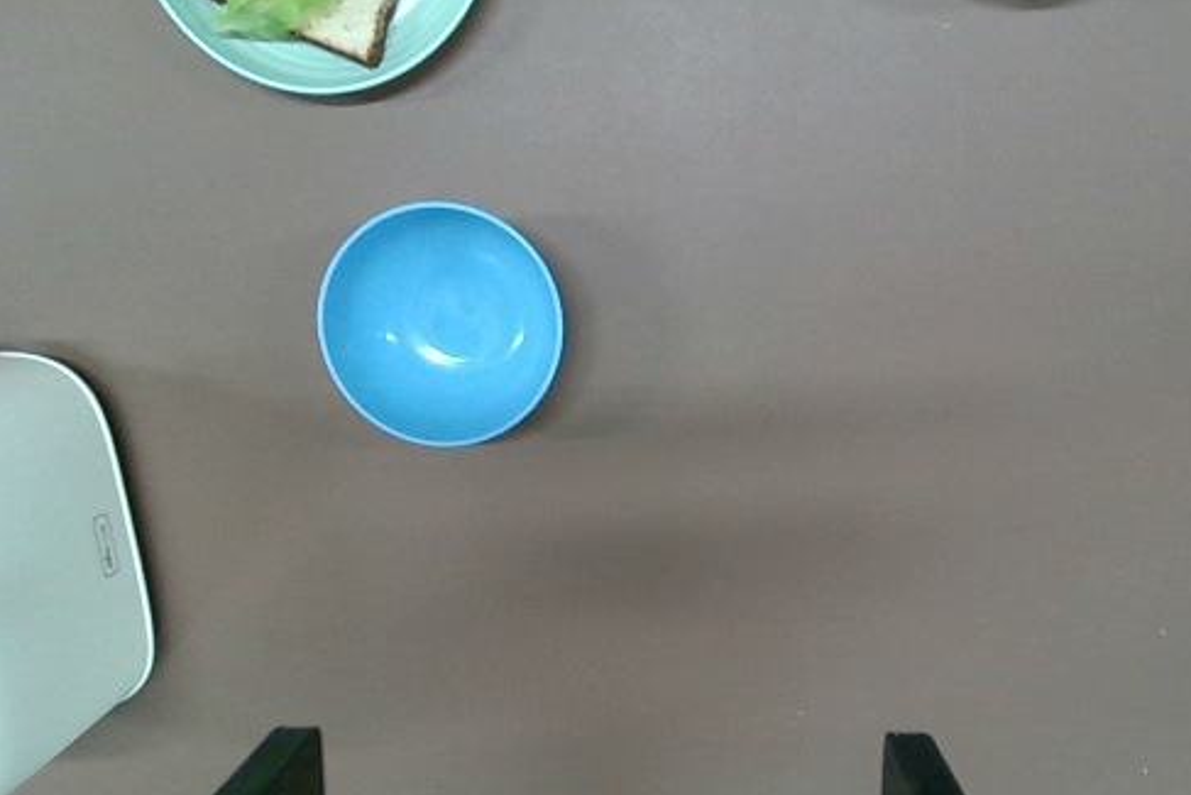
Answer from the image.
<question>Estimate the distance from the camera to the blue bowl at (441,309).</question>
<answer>55.8 centimetres</answer>
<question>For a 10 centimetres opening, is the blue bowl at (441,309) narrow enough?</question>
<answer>no</answer>
